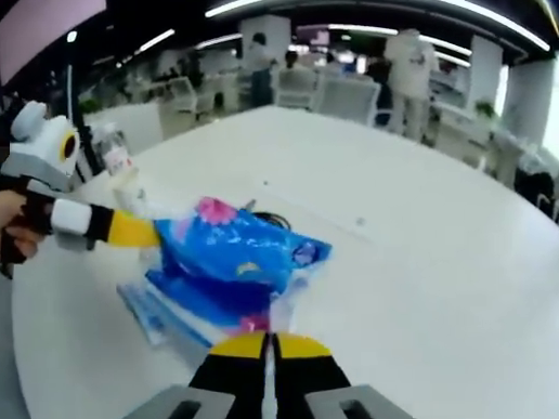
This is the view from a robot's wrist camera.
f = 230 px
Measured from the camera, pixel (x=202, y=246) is 16.5 centimetres away.
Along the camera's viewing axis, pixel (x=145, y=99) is 425.9 centimetres out.
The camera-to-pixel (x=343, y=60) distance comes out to 277.4 centimetres.
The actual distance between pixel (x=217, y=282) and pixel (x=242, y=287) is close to 1.9 centimetres.
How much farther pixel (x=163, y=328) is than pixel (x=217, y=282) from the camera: 4.4 centimetres.
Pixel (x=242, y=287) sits 15.3 centimetres from the camera.
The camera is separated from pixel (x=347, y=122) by 82.8 centimetres.
